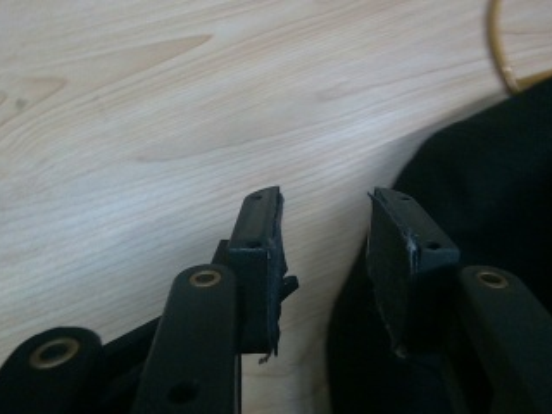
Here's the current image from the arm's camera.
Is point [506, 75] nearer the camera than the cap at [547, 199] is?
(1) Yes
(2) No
2
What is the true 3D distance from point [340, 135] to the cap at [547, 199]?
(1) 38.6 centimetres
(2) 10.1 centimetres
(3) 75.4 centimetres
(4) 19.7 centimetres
2
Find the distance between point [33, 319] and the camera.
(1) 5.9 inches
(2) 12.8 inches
1
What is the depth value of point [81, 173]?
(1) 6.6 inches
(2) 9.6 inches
1
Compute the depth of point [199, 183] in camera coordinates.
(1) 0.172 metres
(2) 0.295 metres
1
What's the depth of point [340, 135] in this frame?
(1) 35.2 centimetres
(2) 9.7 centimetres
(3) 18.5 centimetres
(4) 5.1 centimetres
3
